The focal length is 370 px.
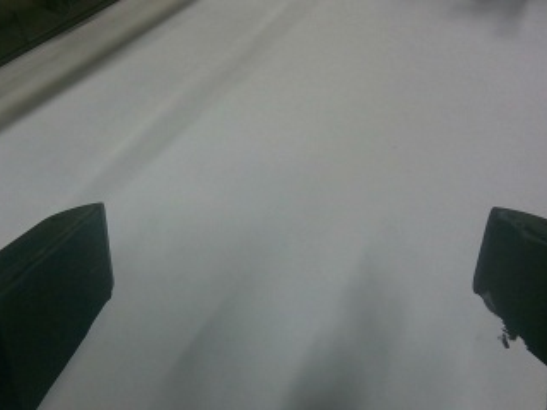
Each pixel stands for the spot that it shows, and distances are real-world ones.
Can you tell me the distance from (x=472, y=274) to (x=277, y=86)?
0.449 feet

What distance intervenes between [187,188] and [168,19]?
0.144 meters

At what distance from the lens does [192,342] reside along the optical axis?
0.124 metres

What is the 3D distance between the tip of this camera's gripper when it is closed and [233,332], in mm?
45

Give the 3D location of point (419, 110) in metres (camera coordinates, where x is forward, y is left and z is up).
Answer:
(0.214, -0.083, 0.054)

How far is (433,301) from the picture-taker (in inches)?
5.71

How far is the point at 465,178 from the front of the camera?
0.186m

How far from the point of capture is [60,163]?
0.528 ft

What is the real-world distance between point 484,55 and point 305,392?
0.254 meters

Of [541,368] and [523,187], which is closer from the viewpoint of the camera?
[541,368]

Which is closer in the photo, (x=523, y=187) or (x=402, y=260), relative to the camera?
(x=402, y=260)

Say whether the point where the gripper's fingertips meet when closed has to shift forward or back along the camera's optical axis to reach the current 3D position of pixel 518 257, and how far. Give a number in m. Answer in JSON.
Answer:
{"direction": "back", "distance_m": 0.036}

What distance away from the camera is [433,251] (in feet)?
0.520

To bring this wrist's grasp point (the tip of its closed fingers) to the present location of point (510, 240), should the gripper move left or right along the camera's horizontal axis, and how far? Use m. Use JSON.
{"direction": "right", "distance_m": 0.044}

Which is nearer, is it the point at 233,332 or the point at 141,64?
the point at 233,332

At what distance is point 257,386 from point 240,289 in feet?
0.111

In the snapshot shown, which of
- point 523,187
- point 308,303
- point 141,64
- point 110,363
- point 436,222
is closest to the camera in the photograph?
point 110,363

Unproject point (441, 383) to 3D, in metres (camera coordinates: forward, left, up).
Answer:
(0.127, -0.057, -0.061)

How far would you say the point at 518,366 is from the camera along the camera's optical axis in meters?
0.135

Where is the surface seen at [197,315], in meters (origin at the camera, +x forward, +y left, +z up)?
(0.130, 0.027, -0.039)

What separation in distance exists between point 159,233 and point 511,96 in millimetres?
225

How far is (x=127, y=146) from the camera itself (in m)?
0.172

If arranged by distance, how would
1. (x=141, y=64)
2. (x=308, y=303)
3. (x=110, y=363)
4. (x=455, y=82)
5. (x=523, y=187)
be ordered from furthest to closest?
(x=455, y=82), (x=141, y=64), (x=523, y=187), (x=308, y=303), (x=110, y=363)

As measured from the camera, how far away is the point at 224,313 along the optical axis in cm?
13.1

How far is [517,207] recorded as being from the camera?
0.179 meters

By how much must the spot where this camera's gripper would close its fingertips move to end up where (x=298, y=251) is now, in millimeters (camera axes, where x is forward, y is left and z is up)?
(37, -4, -12)
